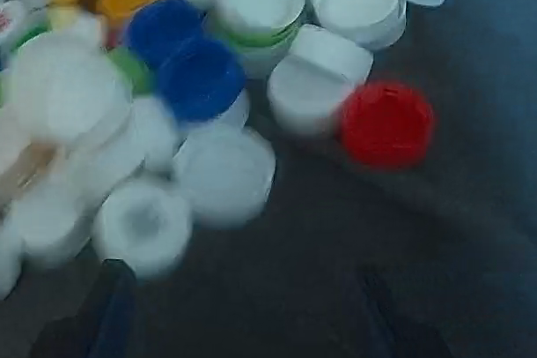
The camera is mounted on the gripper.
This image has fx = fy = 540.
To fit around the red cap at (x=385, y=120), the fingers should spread 1.3 in.
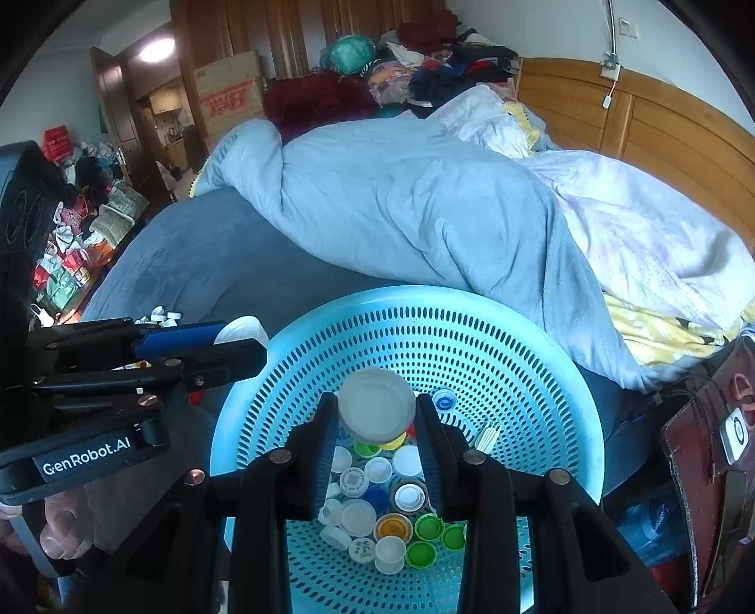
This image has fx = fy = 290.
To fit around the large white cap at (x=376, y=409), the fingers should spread 1.3 in.
